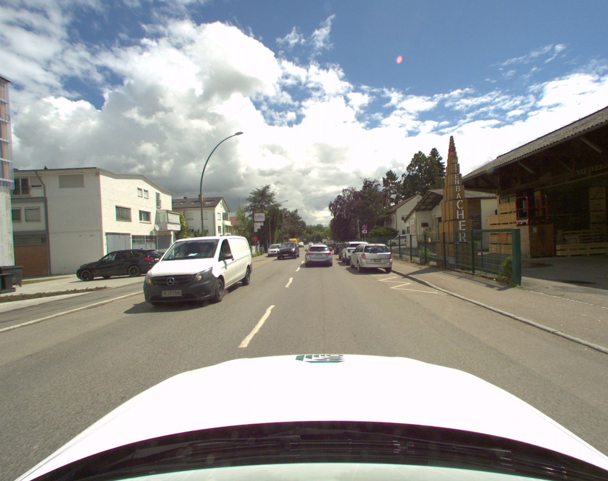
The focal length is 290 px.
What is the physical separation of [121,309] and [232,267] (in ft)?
10.1

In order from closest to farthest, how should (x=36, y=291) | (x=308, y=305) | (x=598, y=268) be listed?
(x=308, y=305) → (x=598, y=268) → (x=36, y=291)

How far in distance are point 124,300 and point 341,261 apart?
16598 mm

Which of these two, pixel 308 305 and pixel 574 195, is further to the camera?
pixel 574 195

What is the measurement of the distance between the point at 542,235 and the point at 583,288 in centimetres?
1149

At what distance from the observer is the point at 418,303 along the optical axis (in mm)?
7104

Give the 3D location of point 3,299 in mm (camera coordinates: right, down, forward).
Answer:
(-11385, 2220, 11598)

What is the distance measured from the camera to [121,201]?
31.6 metres

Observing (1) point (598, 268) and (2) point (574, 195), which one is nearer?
(1) point (598, 268)

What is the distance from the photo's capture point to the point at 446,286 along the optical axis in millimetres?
9389

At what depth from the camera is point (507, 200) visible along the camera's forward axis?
21040mm

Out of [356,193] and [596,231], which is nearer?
[596,231]

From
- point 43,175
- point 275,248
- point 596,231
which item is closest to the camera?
point 596,231

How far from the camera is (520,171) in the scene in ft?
64.5

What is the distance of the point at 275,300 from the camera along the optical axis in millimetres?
8012

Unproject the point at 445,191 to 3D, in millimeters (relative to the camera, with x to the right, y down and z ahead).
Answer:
(7307, -2452, 14749)

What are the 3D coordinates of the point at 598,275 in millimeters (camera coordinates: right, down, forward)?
(10071, 1181, 9564)

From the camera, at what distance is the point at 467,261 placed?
44.4ft

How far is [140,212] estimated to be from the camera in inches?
1387

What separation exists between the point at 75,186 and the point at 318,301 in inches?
1212

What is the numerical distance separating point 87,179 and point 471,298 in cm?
3316

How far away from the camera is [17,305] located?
9.92 metres

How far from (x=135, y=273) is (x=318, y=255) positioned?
11.2 meters
